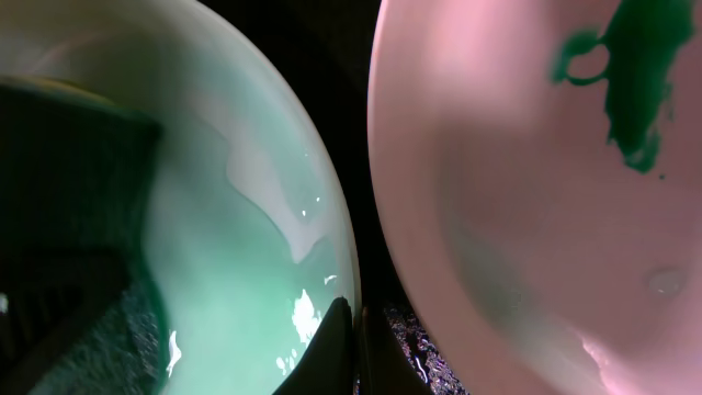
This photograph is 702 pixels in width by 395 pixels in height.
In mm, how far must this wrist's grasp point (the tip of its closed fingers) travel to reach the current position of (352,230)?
26

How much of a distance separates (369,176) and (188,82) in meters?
0.061

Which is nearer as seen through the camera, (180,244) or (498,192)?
(498,192)

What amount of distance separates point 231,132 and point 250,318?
5.7 centimetres

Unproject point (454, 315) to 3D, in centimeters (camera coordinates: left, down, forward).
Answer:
(-2.6, 2.9, 8.6)

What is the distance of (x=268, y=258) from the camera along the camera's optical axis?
10.6 centimetres

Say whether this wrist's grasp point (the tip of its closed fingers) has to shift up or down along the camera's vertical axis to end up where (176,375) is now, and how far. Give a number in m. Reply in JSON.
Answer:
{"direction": "down", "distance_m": 0.026}

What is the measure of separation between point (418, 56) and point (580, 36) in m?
0.034

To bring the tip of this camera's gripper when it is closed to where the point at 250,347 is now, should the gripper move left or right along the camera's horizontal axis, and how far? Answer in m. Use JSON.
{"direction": "left", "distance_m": 0.030}

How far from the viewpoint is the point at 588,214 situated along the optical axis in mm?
80

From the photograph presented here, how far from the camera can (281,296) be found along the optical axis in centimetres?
10.6

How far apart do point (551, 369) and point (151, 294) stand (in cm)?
12.0

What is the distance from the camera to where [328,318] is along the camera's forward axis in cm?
7.9

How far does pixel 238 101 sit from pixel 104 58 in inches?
2.02

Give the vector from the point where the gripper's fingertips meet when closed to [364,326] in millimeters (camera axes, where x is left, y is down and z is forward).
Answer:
(-4, -7, -20)

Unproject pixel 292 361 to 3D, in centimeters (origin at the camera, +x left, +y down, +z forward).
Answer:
(1.7, 5.0, 10.7)

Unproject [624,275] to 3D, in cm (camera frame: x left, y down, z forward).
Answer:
(-6.3, 1.8, 8.0)

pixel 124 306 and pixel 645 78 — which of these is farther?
pixel 124 306

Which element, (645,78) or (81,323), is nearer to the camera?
(645,78)

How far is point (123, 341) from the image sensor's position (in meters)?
0.112

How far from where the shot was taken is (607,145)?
7.7 centimetres

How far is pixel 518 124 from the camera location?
0.081m

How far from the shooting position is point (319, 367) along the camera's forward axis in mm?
61

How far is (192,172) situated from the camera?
0.111 meters
